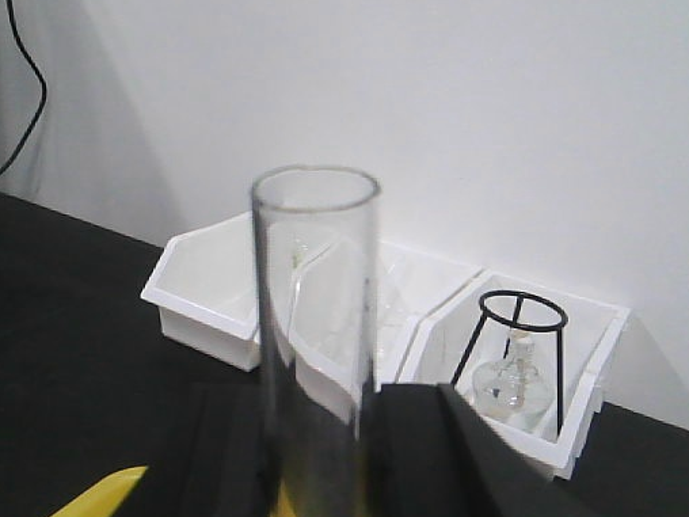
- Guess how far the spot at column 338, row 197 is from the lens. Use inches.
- ~4.2 inches.
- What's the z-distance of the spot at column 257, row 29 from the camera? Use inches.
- ~33.8 inches.
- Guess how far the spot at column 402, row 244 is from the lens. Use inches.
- ~33.1 inches.
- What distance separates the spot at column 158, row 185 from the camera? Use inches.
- ~40.1 inches.
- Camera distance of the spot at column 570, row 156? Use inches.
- ~28.0 inches.
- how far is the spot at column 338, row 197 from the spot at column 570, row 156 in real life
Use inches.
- ~25.9 inches.
